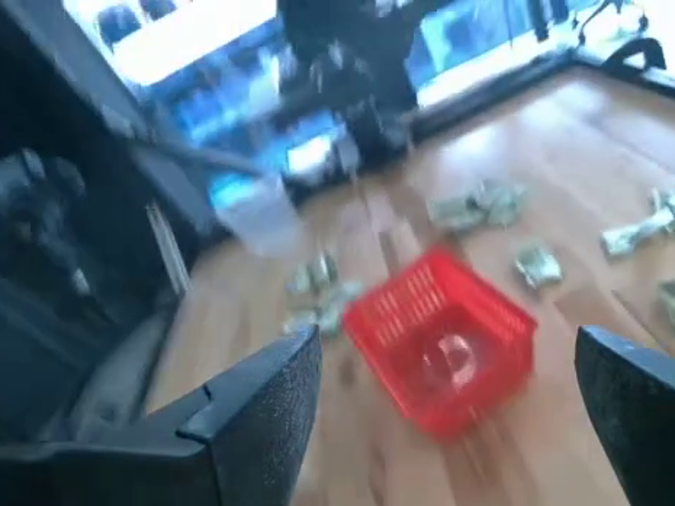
Question: What advance is still needed to bring the fingertips level with the red basket seen at (439, 332)? No need to be exact. Say it as you would aloud.
Answer: Twenty-nine centimetres.

